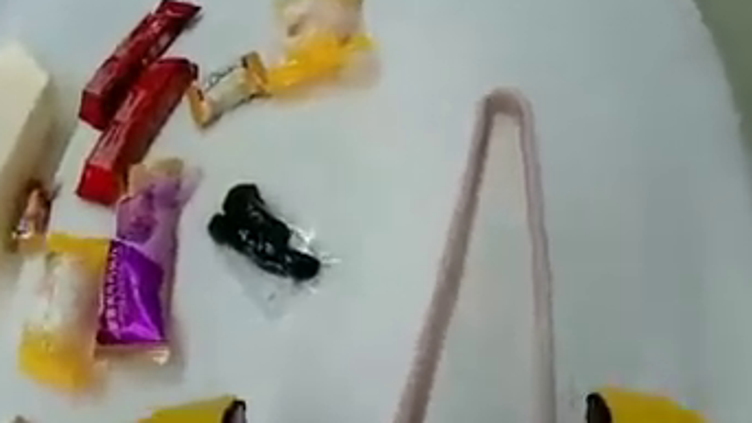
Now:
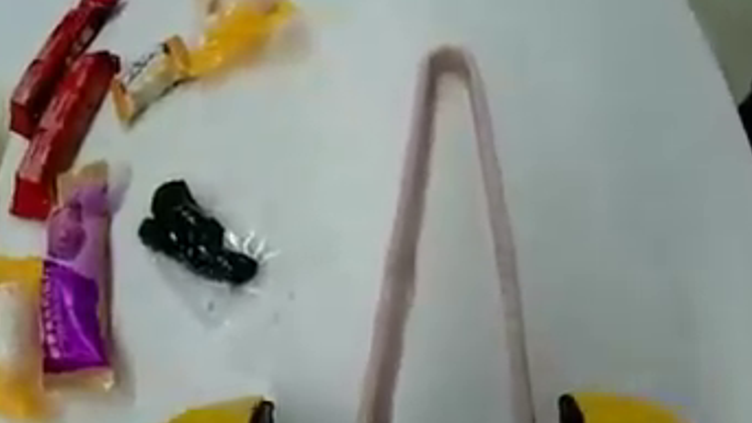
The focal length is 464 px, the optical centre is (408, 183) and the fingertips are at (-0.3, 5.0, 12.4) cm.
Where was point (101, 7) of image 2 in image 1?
[179, 17]
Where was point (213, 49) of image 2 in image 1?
[291, 69]
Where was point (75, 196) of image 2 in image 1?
[149, 187]
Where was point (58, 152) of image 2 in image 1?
[131, 144]
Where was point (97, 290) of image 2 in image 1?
[162, 273]
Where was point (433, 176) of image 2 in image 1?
[482, 201]
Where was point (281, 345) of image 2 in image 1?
[336, 337]
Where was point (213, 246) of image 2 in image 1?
[280, 245]
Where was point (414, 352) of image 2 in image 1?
[455, 352]
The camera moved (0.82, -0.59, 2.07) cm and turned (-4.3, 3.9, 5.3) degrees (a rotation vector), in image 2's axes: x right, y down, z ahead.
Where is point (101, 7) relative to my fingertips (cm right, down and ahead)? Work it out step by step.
In image 1: (179, 17)
Lens distortion: too large to triangulate
Estimated depth ≈ 20.9 cm
Right of the camera ≈ -17.6 cm
Down from the camera ≈ -10.1 cm
Offset = (right, down, depth) - fingertips = (-17.6, -10.1, 20.9) - (-0.3, 5.0, 12.4) = (-17.3, -15.1, 8.5) cm
Between the fingers? no
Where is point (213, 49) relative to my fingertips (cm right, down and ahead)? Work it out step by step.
In image 1: (291, 69)
Lens distortion: too large to triangulate
Estimated depth ≈ 17.7 cm
Right of the camera ≈ -8.2 cm
Down from the camera ≈ -5.6 cm
Offset = (right, down, depth) - fingertips = (-8.2, -5.6, 17.7) - (-0.3, 5.0, 12.4) = (-7.9, -10.6, 5.3) cm
Between the fingers? no
